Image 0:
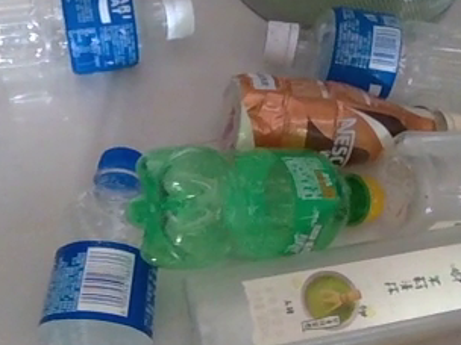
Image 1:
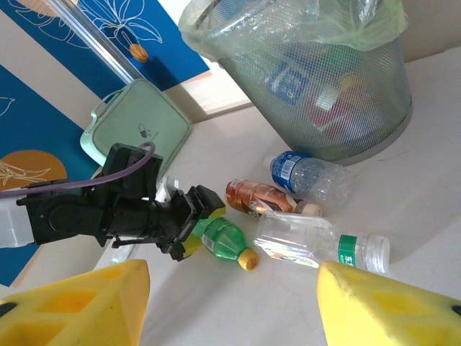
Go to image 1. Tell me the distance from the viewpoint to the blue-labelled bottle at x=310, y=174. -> The distance between the lens and the blue-labelled bottle at x=310, y=174 is 16.4 inches.
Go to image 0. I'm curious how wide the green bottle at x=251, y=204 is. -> Measured across, the green bottle at x=251, y=204 comes to 2.2 inches.
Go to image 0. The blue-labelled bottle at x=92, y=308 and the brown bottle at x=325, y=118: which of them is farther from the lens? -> Of the blue-labelled bottle at x=92, y=308 and the brown bottle at x=325, y=118, the more remote from the camera is the brown bottle.
